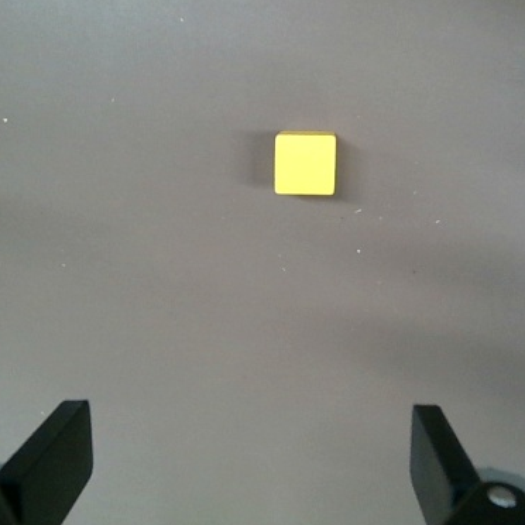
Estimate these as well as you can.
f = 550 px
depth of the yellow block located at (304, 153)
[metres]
The yellow block located at (304, 153) sits about 0.455 metres away.

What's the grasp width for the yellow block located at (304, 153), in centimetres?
About 4.9 centimetres across.

